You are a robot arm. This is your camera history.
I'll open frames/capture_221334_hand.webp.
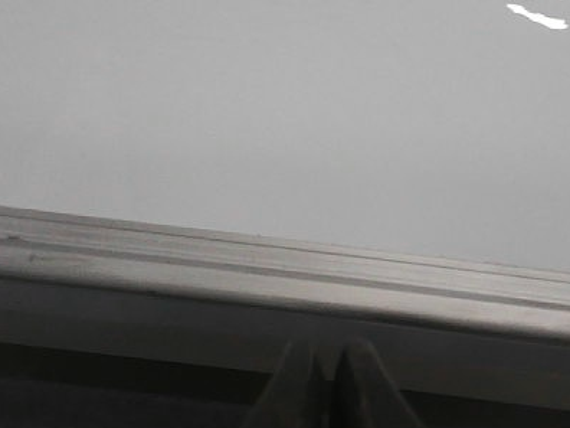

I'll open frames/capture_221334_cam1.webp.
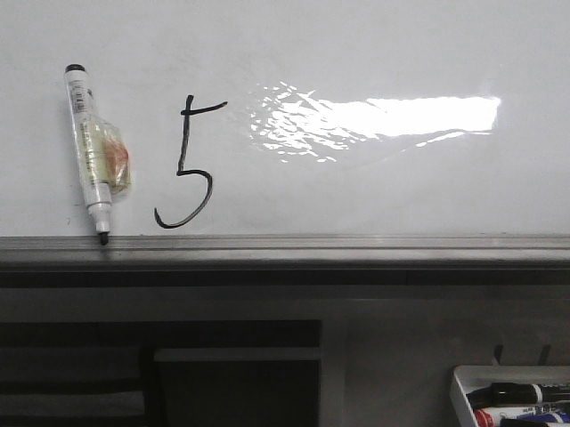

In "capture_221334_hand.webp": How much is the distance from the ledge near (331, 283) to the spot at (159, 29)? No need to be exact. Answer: The estimated distance from the spot at (159, 29) to the ledge near (331, 283) is 9 cm.
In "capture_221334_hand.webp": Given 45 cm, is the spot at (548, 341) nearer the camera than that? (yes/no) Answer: Yes.
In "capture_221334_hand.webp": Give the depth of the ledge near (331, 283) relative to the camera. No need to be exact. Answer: Along the camera's viewing axis, the ledge near (331, 283) is 20 cm out.
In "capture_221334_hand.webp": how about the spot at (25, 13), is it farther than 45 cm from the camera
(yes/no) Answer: No.
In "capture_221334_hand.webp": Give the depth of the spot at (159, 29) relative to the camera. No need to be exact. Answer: In camera coordinates, the spot at (159, 29) has a depth of 21 cm.
